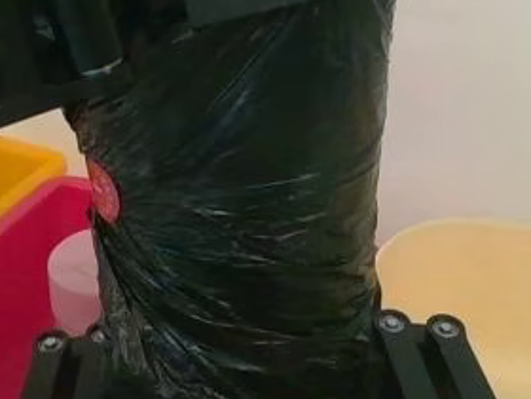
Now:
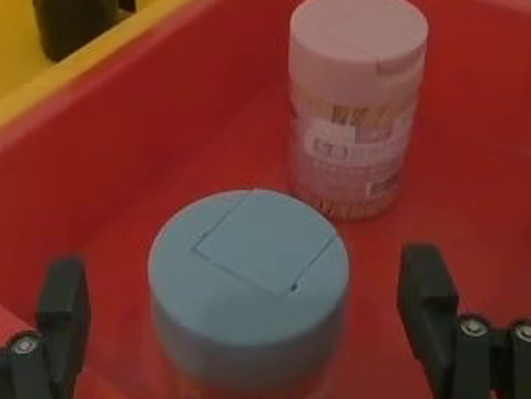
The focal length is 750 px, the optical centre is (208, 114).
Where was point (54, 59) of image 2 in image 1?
out of view
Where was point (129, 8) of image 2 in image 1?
out of view
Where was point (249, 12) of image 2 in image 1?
[19, 252]
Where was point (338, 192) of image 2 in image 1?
out of view
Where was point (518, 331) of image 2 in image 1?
on the gripper
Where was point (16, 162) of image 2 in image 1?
out of view
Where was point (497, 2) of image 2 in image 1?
hidden
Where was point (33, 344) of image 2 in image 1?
out of view
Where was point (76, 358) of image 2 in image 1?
out of view
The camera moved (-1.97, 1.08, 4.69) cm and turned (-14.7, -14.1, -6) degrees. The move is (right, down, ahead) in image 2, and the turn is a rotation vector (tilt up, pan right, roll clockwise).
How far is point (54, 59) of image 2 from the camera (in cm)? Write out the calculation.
Same point in image 1: out of view, so can't triangulate
Estimated depth ≈ 40.3 cm
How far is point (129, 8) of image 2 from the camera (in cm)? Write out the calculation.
Same point in image 1: out of view, so can't triangulate
Estimated depth ≈ 42.3 cm
